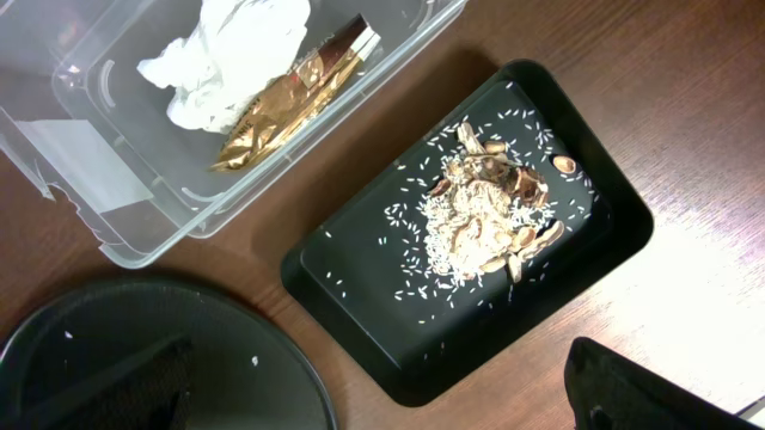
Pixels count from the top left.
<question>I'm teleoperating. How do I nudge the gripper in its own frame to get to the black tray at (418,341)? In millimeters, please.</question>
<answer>38 mm right, 202 mm down, 224 mm forward.</answer>
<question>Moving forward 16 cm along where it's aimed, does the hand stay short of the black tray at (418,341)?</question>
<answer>Yes.</answer>
